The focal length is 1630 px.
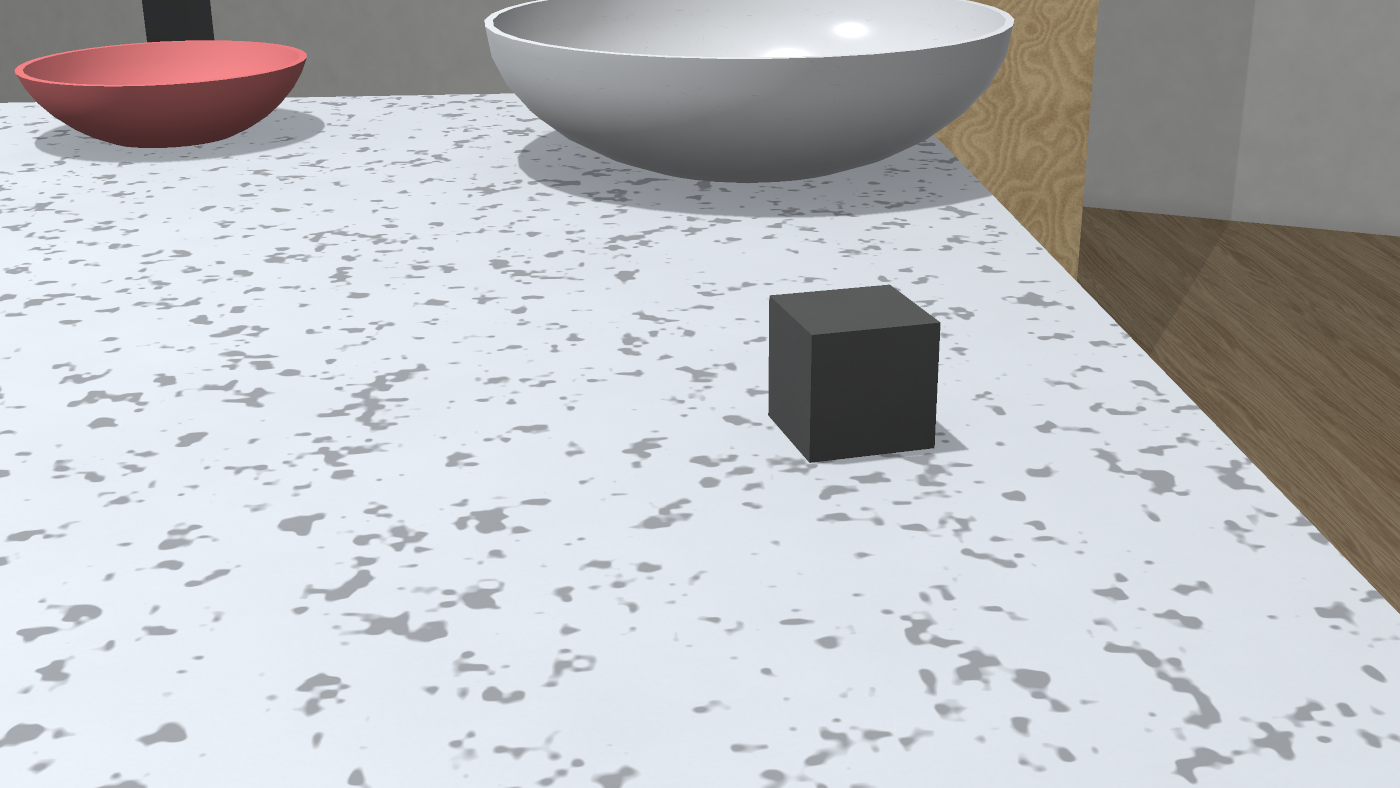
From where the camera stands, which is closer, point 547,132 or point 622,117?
point 622,117

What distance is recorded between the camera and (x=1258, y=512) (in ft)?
1.022

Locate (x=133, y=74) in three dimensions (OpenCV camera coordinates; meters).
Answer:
(-0.236, -0.133, 0.678)

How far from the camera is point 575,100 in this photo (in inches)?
20.85

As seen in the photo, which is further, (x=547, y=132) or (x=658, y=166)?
(x=547, y=132)

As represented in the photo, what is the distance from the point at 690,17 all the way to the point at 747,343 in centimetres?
30.2

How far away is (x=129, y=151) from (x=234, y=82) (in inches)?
2.11

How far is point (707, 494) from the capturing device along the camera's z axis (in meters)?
0.321

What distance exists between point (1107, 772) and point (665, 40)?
1.592 ft

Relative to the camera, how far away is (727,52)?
67.1 cm

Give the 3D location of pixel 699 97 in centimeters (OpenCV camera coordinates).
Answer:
(0.0, -9.2, 50.7)

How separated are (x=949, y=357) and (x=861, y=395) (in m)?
0.069

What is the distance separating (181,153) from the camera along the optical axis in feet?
2.026

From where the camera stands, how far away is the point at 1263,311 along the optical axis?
3227 millimetres

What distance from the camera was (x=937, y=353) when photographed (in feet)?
1.098

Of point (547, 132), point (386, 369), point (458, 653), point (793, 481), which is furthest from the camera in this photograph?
point (547, 132)

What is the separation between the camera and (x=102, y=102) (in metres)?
0.594

